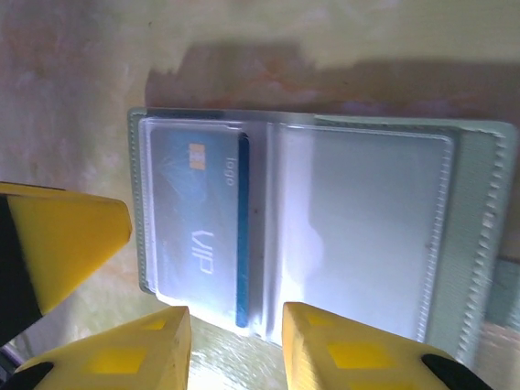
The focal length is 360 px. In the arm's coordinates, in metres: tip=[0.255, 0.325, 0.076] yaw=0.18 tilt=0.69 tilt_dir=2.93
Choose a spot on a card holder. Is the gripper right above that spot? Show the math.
Card holder: at (482, 237)
Spot straight below the gripper: (319, 255)
Error right in the picture: about 0.050 m
Error up in the picture: about 0.016 m
Picture right, in the arm's axes = (cos(yaw), sin(yaw)) = (cos(0.18), sin(0.18)) = (0.984, 0.179)
Picture up, in the arm's axes = (-sin(yaw), cos(yaw)) = (-0.179, 0.984)
Move = error right * picture right + error up * picture up = 0.050 * (0.984, 0.179) + 0.016 * (-0.179, 0.984) = (0.046, 0.025) m
Target = tip + move = (0.255, 0.325) + (0.046, 0.025) = (0.301, 0.350) m
Length of the move = sqrt(0.046^2 + 0.025^2) = 0.052 m
Lined up (within 0.02 m)? 0.052 >= 0.02, so no
